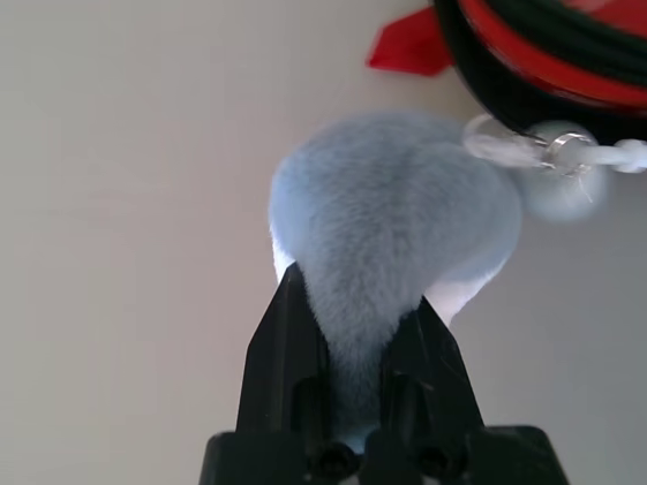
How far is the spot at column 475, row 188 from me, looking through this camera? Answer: about 13 centimeters
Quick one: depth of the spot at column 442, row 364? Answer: about 8 centimeters
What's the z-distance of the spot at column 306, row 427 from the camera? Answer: about 8 centimeters
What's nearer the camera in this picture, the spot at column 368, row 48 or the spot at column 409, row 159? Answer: the spot at column 409, row 159
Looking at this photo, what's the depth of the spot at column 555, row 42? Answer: about 14 centimeters
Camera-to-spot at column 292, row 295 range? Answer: about 10 centimeters
